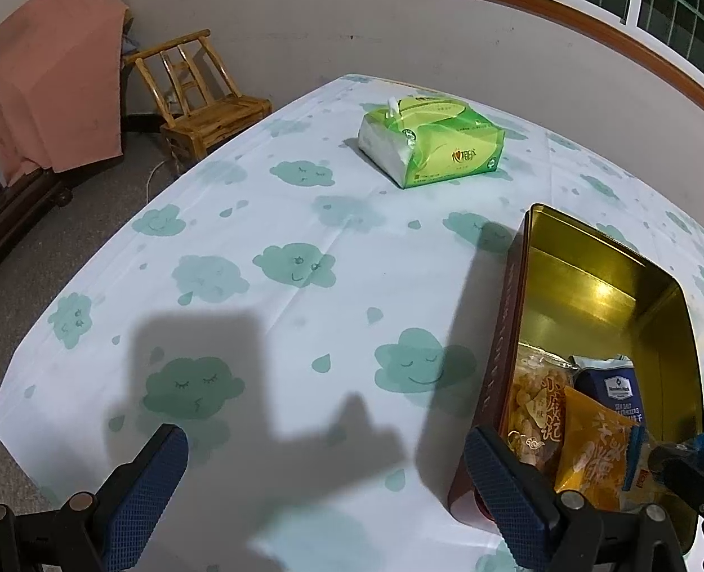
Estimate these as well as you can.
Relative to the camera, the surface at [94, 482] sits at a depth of 14.5cm.
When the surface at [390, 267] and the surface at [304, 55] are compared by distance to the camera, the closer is the surface at [390, 267].
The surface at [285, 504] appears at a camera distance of 15.4cm.
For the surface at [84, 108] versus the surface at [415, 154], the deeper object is the surface at [84, 108].
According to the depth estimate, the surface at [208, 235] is 28.2cm from the camera.
